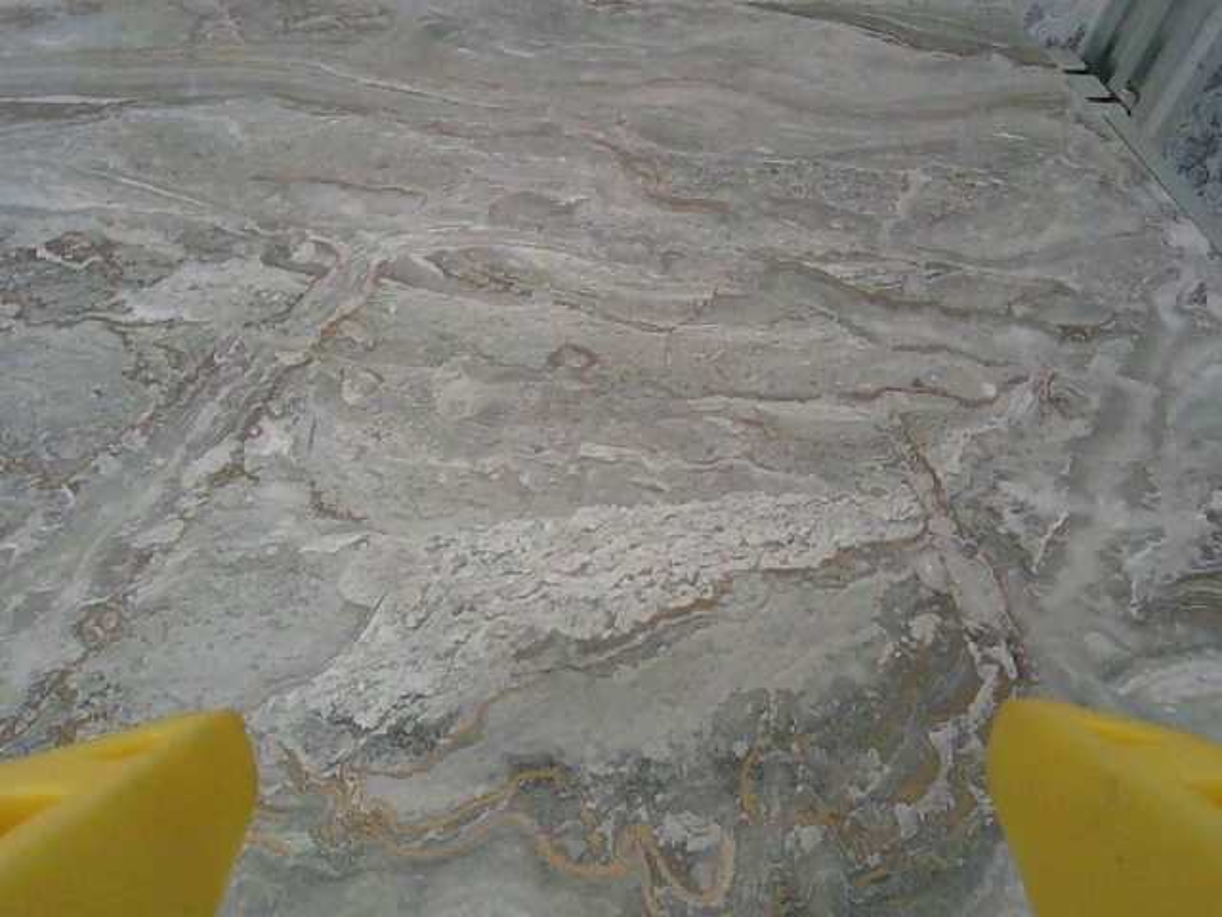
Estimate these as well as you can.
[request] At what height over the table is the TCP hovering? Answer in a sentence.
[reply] The tips are 6.3 centimetres up.
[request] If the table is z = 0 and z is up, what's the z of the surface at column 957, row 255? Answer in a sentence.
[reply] Its height is 0.0 centimetres.
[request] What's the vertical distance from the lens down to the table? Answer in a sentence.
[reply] It's 15.9 centimetres up.
